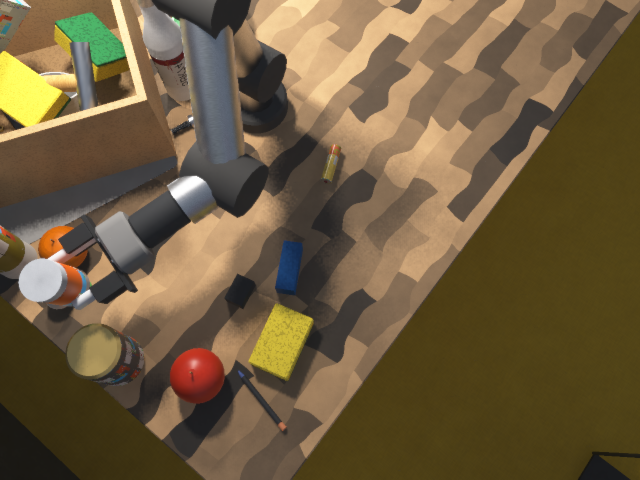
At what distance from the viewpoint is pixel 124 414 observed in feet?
5.248

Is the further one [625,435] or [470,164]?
[625,435]

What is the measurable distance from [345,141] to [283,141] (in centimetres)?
10.6

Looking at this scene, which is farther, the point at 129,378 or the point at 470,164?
the point at 470,164

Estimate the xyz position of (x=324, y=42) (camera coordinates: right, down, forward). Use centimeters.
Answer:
(0.8, -35.9, 104.5)

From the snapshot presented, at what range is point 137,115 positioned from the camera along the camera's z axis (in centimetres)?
83.9

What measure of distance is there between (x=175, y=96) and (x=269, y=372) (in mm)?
503

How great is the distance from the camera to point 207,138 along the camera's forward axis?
726mm

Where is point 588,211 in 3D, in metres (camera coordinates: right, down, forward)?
(0.830, -0.088, 1.778)

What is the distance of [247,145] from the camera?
979 millimetres

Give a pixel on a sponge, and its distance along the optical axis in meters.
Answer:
(281, 342), 0.837 meters

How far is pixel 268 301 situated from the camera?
0.890 meters

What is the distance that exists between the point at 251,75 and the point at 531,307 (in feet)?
3.890

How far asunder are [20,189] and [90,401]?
893mm

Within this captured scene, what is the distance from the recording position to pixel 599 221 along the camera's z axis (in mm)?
1767

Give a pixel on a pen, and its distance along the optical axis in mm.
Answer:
[262,401], 834 mm

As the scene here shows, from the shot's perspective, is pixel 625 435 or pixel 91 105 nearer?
pixel 91 105

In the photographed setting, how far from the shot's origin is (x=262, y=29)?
1056 millimetres

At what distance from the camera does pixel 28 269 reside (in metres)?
0.696
